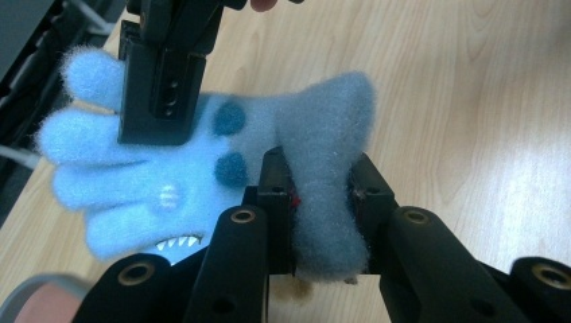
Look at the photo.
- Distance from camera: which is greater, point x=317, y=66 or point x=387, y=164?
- point x=317, y=66
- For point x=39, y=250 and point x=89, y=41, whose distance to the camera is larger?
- point x=89, y=41
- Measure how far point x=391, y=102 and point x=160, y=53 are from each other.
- 213 mm
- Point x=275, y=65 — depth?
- 314 mm
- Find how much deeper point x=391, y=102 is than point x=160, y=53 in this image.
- 166 mm
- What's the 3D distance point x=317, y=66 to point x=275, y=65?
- 47 mm
